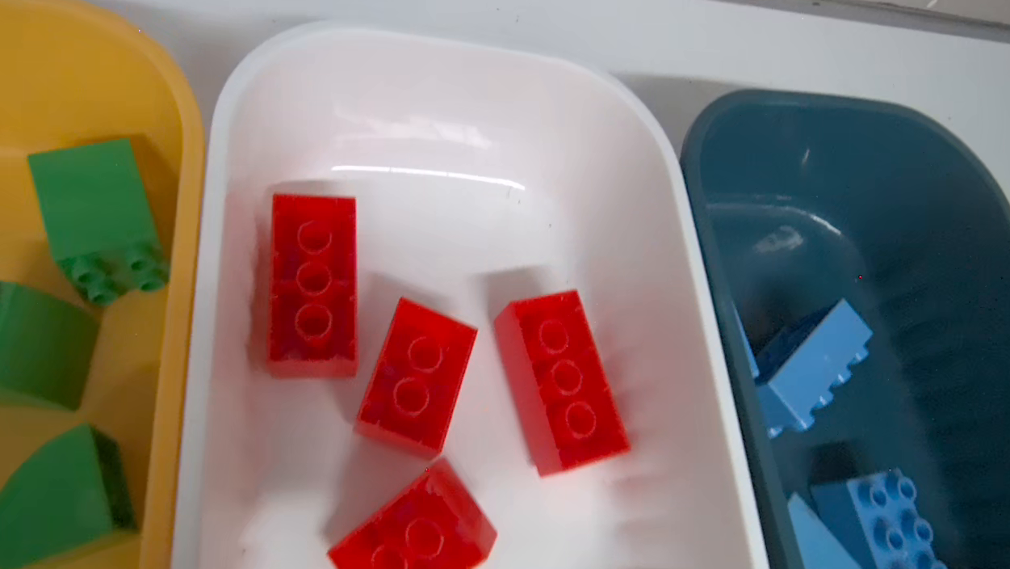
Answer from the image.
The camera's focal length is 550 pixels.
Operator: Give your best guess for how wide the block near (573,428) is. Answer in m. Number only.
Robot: 0.036
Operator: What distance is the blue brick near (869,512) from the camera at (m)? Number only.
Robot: 0.227
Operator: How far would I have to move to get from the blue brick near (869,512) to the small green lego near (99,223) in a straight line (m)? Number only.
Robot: 0.313
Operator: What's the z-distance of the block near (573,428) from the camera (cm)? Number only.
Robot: 20.7
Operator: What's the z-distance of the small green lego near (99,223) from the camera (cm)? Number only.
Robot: 18.0
